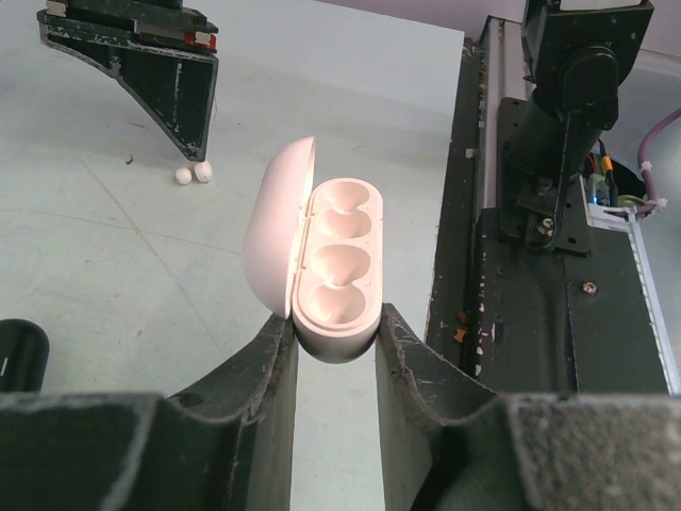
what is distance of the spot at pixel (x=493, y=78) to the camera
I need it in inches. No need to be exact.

The spot at pixel (x=493, y=78) appears at a camera distance of 20 in.

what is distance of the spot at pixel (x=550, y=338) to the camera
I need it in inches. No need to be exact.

The spot at pixel (x=550, y=338) appears at a camera distance of 12 in.

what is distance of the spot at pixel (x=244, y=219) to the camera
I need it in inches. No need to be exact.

The spot at pixel (x=244, y=219) appears at a camera distance of 13 in.

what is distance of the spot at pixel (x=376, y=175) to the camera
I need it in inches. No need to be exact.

The spot at pixel (x=376, y=175) appears at a camera distance of 15 in.

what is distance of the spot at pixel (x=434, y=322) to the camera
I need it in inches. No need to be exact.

The spot at pixel (x=434, y=322) appears at a camera distance of 12 in.

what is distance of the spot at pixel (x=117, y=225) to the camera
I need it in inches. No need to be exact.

The spot at pixel (x=117, y=225) appears at a camera distance of 13 in.

